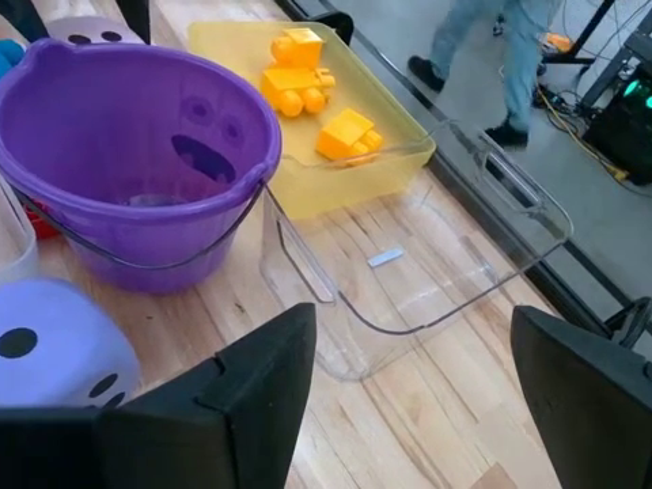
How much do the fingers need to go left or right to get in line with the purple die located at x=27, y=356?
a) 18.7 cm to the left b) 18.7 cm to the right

a)

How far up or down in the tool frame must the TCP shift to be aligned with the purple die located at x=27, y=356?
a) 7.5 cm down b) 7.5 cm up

a)

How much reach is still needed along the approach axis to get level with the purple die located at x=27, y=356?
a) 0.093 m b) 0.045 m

a)

